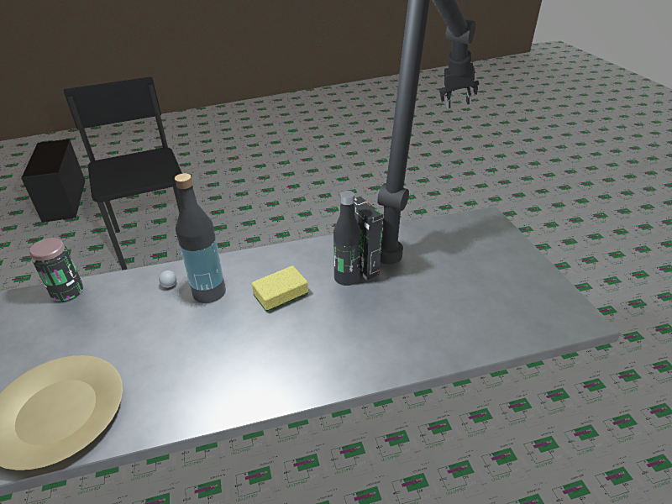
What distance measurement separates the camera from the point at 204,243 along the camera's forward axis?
99.3 centimetres

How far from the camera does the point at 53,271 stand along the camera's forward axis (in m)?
1.038

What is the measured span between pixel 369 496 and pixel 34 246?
1295 millimetres

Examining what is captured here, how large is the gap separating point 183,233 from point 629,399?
1888 mm

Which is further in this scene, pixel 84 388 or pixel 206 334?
pixel 206 334

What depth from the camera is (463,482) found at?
1688 mm

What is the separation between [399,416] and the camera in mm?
1894

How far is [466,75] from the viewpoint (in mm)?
1260

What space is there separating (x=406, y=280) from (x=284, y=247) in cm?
32.9

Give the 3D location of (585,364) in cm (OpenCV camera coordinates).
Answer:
(107.5, 48.4, 208.6)

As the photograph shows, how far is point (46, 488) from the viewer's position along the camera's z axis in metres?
1.681

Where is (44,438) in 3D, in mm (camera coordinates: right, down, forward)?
(-498, 320, 827)

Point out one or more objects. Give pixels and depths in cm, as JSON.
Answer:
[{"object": "ball", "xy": [167, 279], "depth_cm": 110.4}, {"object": "plate", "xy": [56, 410], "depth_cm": 87.0}, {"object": "bottle", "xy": [198, 245], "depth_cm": 98.9}, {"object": "box", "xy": [369, 237], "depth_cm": 106.6}]

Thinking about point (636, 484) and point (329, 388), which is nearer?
point (329, 388)

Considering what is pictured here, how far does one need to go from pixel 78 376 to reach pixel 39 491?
109.2cm

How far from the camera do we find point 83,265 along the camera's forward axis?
8.614 feet

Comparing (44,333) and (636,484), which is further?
(636,484)

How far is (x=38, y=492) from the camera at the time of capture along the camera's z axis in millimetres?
1670
